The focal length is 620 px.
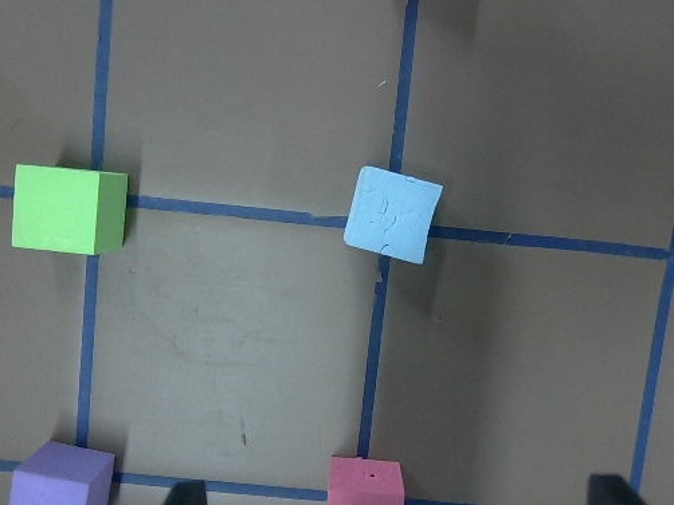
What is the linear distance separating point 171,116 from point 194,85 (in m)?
0.031

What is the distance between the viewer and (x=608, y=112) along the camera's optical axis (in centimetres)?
51.0

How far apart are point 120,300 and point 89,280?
0.100ft

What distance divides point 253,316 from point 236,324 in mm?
15

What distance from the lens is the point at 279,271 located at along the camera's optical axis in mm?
523

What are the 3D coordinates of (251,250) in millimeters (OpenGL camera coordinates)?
(-71, 2, -522)

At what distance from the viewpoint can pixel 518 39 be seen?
50.5 centimetres

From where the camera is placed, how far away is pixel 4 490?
0.541m

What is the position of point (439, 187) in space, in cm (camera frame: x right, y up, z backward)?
(7.5, 4.8, -45.7)

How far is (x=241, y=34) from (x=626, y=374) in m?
0.430

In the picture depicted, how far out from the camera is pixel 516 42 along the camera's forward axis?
1.657 feet

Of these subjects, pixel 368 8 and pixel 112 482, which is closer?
pixel 368 8

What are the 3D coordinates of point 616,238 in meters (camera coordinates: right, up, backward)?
(0.235, 0.012, -0.520)

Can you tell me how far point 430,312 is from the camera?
0.526 metres

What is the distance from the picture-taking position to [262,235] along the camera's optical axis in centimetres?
52.0

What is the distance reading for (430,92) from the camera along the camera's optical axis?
50.9 cm

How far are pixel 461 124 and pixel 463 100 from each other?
19 millimetres

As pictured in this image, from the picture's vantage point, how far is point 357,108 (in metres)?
0.510

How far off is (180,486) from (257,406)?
0.402 metres
